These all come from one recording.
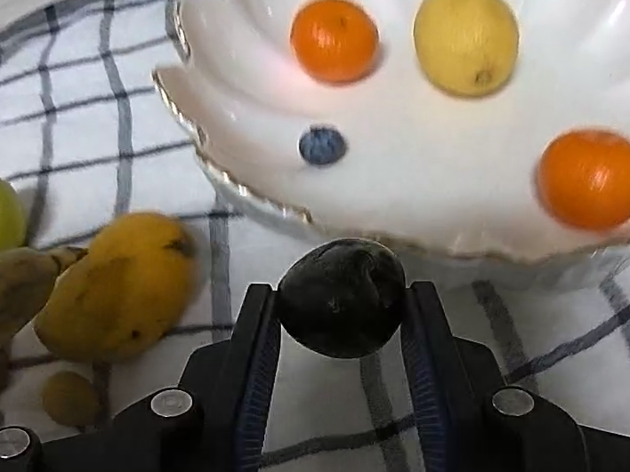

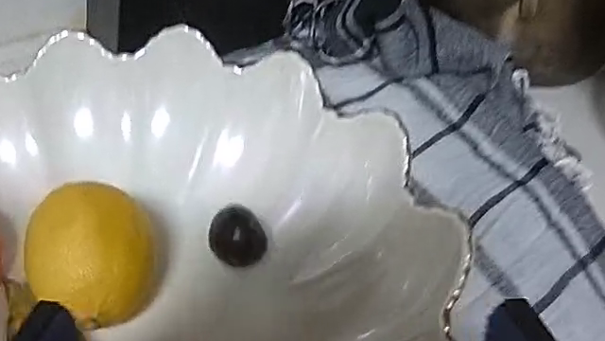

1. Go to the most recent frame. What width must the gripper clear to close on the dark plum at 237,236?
roughly 1.2 in
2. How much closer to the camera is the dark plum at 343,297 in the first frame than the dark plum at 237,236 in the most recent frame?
5.8 in
